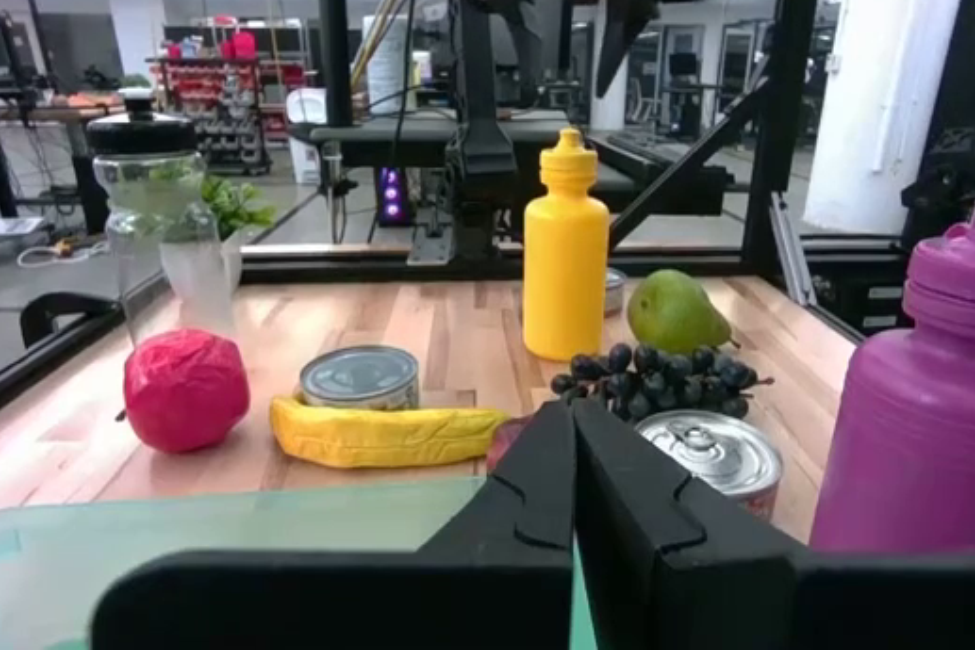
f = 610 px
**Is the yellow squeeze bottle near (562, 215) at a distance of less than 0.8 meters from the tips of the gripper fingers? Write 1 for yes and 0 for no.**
1

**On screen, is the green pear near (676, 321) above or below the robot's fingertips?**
above

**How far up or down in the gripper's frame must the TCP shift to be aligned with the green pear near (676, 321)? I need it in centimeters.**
down 12.7

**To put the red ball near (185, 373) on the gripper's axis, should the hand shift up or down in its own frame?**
down

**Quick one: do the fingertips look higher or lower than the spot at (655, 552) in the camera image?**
higher

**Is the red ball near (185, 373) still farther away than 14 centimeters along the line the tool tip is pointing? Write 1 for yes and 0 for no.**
1

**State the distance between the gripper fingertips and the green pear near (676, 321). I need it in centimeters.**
43.4

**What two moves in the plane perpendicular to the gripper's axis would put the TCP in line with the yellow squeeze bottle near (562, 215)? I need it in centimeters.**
right 2.6; down 3.6

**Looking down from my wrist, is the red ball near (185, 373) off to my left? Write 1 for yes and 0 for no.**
1

